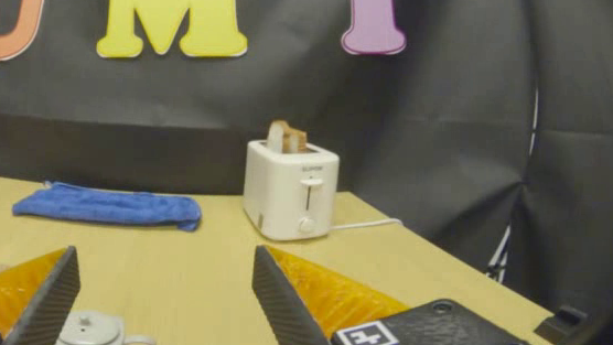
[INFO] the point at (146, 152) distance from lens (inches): 28.4
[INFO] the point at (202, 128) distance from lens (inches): 28.6
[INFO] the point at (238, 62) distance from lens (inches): 27.8
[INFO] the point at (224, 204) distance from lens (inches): 29.9
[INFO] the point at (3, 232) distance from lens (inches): 16.5
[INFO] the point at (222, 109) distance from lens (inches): 28.5
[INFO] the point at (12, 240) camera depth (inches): 15.9
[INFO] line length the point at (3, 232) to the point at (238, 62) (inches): 23.8
